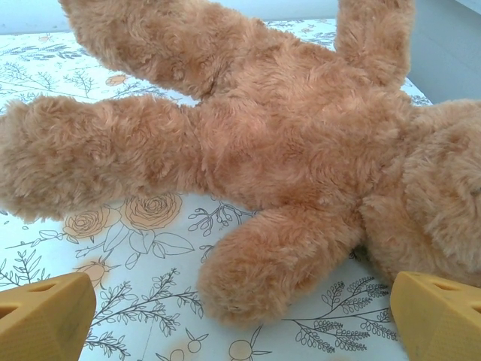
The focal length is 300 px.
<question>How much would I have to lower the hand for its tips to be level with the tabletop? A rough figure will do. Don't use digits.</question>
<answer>seven centimetres</answer>
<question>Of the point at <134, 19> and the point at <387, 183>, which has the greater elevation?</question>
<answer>the point at <134, 19></answer>
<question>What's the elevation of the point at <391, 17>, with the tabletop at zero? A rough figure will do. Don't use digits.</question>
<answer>ten centimetres</answer>
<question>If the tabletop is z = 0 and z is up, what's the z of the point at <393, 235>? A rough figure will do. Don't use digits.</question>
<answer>five centimetres</answer>
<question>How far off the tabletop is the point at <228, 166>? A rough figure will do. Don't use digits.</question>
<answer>five centimetres</answer>
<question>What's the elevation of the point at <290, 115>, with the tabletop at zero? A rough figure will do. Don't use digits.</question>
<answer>seven centimetres</answer>
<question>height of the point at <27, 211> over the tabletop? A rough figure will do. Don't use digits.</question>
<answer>four centimetres</answer>
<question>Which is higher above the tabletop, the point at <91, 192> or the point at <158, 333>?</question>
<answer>the point at <91, 192></answer>
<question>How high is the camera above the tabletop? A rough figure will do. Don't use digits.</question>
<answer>sixteen centimetres</answer>
